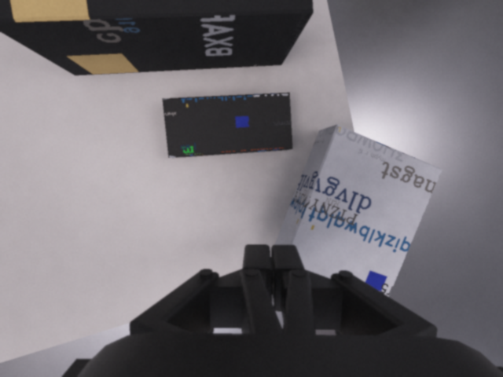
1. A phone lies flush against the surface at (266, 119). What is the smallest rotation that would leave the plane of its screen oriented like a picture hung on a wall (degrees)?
90
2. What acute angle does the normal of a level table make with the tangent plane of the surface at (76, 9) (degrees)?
90
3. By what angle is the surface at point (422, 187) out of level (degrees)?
0
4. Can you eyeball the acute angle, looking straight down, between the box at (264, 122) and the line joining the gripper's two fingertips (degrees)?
4
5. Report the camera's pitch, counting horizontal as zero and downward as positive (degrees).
82
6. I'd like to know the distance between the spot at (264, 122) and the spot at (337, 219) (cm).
6.1
